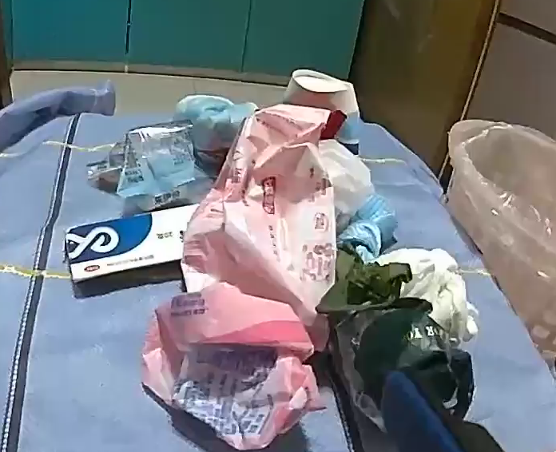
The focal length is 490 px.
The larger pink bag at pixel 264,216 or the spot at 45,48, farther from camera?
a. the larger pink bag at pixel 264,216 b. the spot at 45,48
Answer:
b. the spot at 45,48
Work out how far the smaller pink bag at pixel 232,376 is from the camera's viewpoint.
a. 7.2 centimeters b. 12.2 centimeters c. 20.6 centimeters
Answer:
c. 20.6 centimeters
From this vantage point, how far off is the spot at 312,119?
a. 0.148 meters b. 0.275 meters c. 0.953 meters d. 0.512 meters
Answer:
b. 0.275 meters
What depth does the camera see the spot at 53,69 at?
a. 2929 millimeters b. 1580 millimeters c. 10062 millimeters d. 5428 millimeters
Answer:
b. 1580 millimeters
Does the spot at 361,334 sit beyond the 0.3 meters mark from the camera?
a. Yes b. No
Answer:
b. No
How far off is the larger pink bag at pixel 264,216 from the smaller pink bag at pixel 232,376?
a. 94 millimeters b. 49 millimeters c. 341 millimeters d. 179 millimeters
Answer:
a. 94 millimeters
